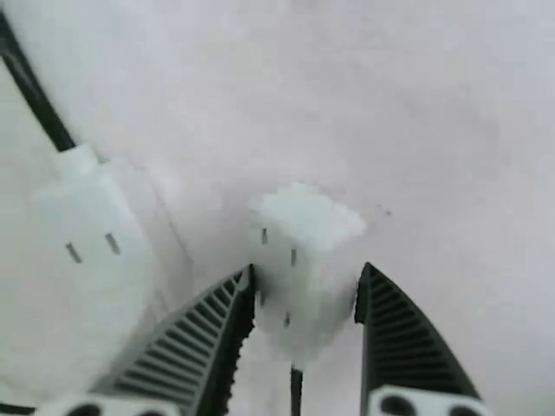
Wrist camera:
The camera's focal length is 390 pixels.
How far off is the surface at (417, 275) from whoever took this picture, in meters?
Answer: 0.138 m
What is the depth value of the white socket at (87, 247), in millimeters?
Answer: 128 mm
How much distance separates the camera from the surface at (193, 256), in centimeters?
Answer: 13.1 cm
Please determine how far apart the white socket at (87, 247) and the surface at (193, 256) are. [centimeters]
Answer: 3.4 cm
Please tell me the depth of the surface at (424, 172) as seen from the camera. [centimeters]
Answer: 12.0 cm
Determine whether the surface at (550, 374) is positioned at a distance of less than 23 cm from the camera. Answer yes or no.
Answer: yes
